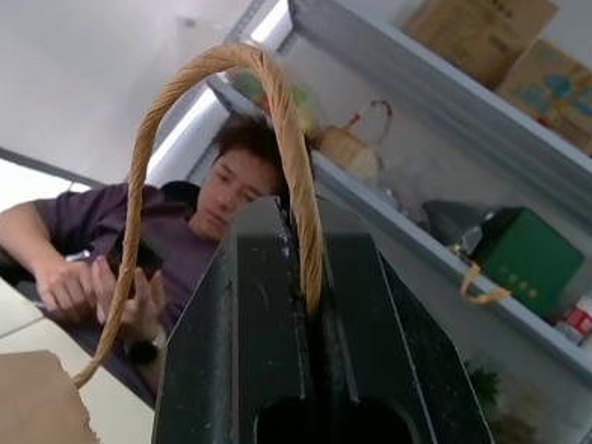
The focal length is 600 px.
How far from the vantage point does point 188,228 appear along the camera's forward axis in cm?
122.8

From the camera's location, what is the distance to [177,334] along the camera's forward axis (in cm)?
7.0

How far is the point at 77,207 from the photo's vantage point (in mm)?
1155

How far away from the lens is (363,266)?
72 mm

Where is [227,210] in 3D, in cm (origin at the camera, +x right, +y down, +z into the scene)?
(-13.4, -2.3, 115.3)

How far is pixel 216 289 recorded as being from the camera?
0.074 meters

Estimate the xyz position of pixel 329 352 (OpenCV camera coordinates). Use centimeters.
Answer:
(0.3, 1.4, 6.5)

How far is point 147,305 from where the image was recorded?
0.810m

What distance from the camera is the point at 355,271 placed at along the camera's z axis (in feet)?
0.234

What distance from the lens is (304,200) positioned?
3.02 inches

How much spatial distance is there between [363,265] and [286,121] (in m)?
0.026

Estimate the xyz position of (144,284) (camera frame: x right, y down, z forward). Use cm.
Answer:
(-20.5, 8.5, 79.7)

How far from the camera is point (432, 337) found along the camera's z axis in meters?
0.070
